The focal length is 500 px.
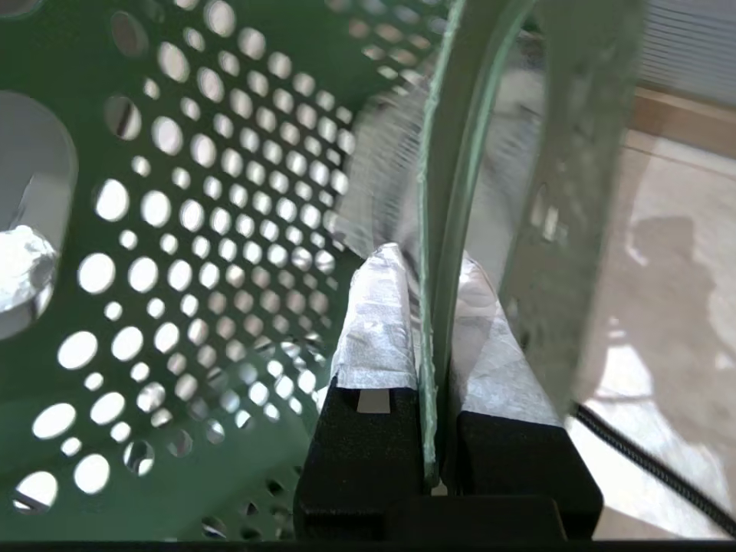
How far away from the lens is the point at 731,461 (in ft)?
2.08

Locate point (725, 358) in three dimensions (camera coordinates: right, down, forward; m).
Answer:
(0.472, 0.109, 0.641)

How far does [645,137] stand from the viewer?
0.65m

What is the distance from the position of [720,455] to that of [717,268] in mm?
246

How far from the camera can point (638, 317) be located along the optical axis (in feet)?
2.20

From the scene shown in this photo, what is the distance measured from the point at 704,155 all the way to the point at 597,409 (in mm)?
374

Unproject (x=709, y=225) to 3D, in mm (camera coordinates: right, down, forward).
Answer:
(458, -69, 653)

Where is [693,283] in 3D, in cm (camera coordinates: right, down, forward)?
(43.7, 1.0, 65.5)

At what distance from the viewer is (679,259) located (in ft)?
2.17

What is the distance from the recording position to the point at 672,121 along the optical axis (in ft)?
1.92

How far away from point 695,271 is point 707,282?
2.0 centimetres

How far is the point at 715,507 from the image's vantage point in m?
0.63

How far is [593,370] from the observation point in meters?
0.69

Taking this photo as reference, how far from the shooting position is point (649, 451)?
0.67m

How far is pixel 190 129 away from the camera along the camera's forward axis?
240 mm

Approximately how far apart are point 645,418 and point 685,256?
9.01 inches
